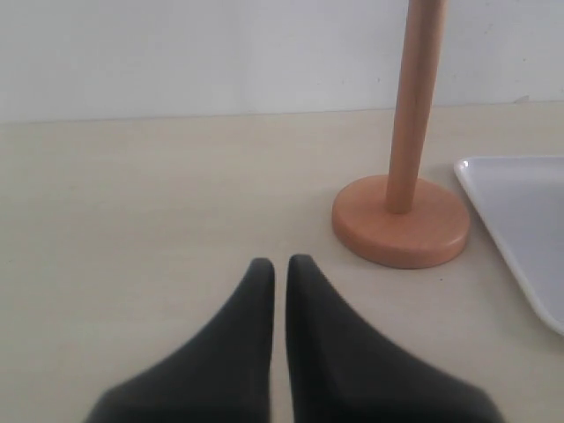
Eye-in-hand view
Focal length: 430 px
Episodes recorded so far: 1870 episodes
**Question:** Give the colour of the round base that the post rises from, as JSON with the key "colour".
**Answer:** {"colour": "orange-brown"}

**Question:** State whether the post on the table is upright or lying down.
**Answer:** Standing upright

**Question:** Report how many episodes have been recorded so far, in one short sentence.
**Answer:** So far, 1870 episodes have been recorded.

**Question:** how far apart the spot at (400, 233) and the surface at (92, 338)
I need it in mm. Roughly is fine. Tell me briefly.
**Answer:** Close to 263 mm.

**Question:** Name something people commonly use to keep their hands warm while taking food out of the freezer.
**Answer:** A pair of gloves

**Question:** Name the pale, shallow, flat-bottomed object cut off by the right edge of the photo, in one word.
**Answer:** Tray

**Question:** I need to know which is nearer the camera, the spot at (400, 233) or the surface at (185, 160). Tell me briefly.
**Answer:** The spot at (400, 233) is closest.

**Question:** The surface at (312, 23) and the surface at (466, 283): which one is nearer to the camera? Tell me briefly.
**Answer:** The nearer one is the surface at (466, 283).

